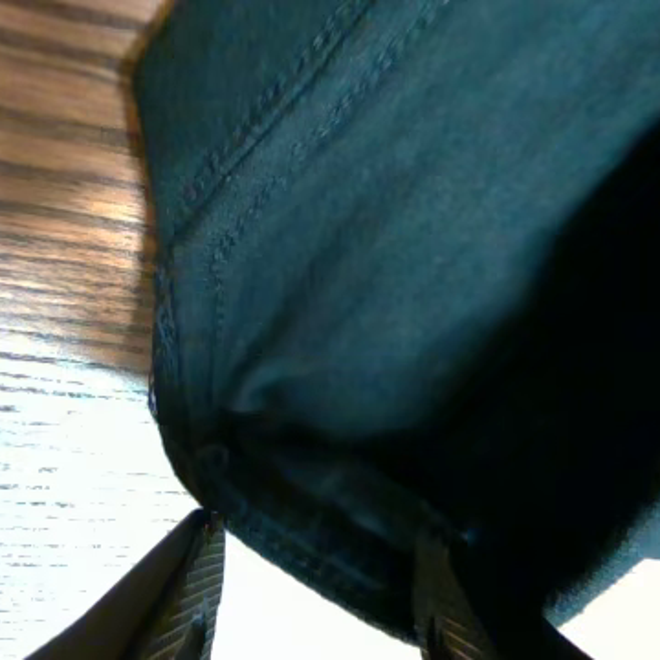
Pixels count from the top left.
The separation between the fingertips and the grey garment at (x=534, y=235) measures 6.5cm.
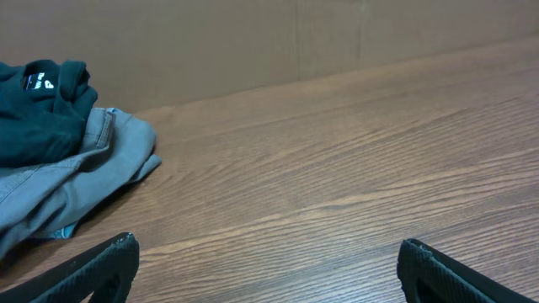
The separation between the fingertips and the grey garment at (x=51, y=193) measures 29.6cm.
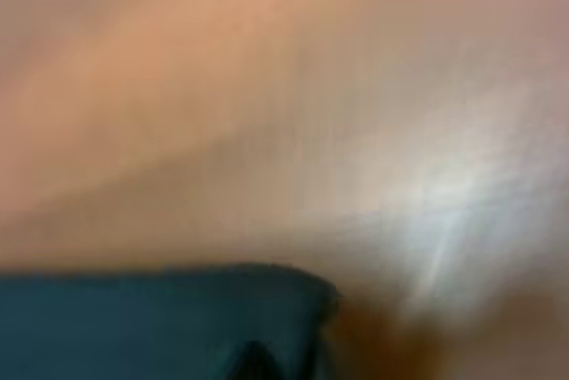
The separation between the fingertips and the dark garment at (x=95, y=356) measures 14.9cm.
